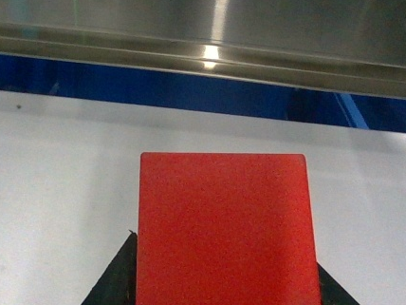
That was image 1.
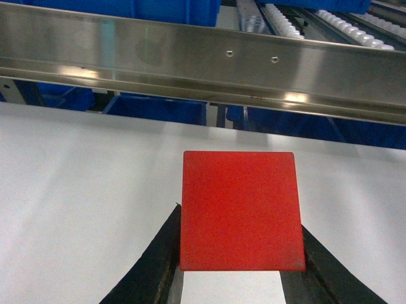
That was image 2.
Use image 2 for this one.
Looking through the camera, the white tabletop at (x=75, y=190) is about 35 centimetres away.
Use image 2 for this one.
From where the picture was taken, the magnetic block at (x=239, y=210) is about 7 centimetres away.
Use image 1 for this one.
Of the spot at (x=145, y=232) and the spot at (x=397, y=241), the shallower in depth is the spot at (x=145, y=232).
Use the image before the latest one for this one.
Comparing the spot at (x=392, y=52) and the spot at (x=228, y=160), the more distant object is the spot at (x=392, y=52).
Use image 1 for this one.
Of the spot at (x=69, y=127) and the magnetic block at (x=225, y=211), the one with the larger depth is the spot at (x=69, y=127).
